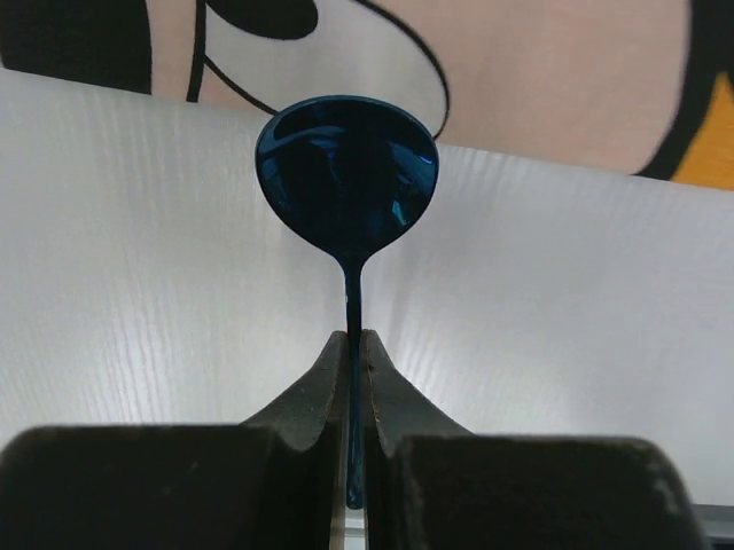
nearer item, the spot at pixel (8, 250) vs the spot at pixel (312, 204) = The spot at pixel (312, 204)
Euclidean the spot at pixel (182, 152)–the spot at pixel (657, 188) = 6.3 inches
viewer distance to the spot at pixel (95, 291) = 6.6 inches
